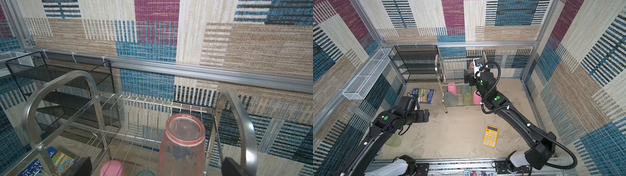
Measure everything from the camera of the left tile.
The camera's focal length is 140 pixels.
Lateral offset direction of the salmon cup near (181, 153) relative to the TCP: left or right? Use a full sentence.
The lateral correction needed for the salmon cup near (181, 153) is to the right.
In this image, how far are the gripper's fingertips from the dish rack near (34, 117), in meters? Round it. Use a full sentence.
The dish rack near (34, 117) is located 0.23 m from the end effector's fingertips.
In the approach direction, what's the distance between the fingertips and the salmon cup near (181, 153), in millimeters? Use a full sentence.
Along the gripper's pointing direction, the salmon cup near (181, 153) lies ahead of the fingertips by 77 mm.
